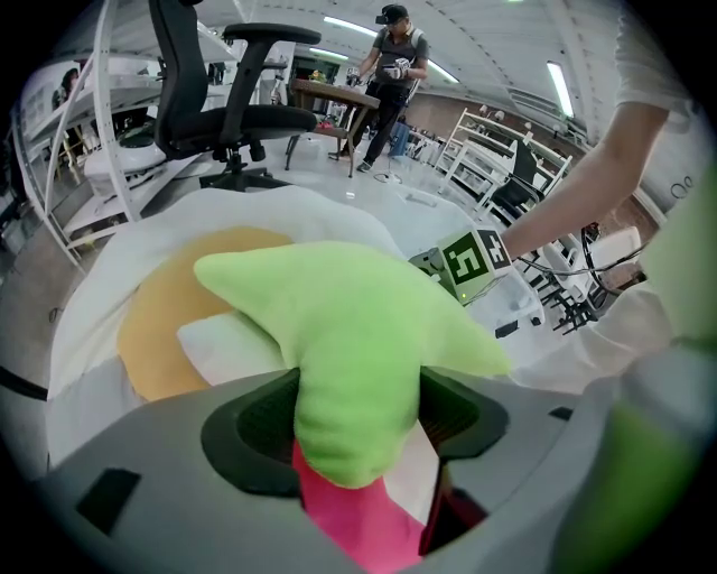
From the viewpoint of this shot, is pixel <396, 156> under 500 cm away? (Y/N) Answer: Y.
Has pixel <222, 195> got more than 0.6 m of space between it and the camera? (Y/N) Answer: N.
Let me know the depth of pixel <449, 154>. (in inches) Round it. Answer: The depth is 142 in.
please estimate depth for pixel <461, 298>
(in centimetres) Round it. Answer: 20 cm or so.
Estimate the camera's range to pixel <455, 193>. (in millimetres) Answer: Estimated at 2608 mm.
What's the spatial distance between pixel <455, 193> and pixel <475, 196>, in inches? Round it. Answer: About 52 in.
